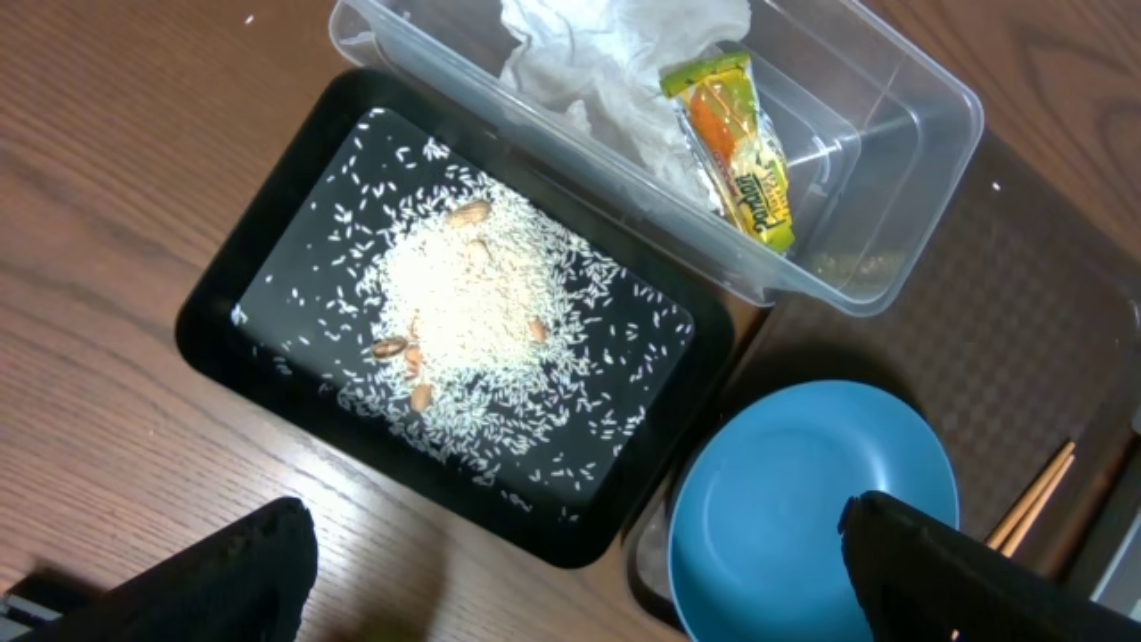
Measured across, the black tray located at column 220, row 348 comes to 30 centimeters.
